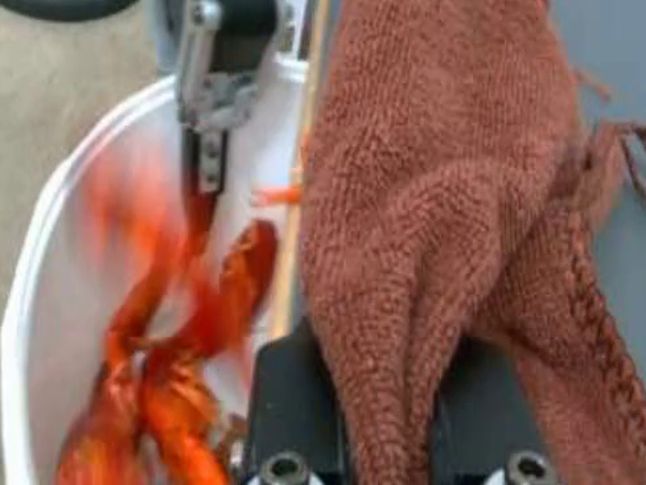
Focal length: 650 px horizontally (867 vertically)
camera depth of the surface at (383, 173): 12.1 cm
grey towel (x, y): Grey towel not found
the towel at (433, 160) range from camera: 12.4 cm
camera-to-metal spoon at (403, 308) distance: No metal spoon in view
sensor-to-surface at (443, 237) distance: 11.6 cm
